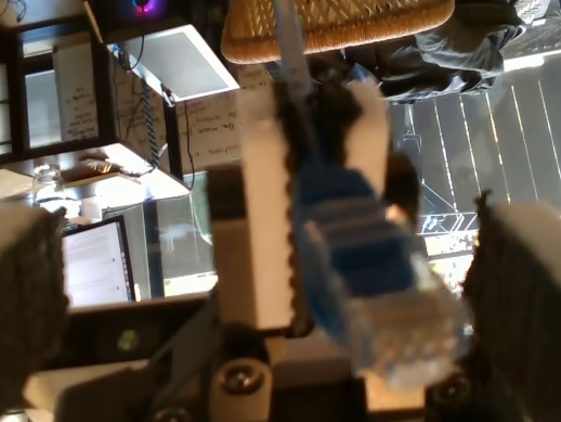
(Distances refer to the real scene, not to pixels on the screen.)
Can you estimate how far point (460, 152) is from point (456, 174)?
0.11 m
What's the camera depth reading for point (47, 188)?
1.90 m
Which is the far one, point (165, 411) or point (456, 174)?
point (456, 174)
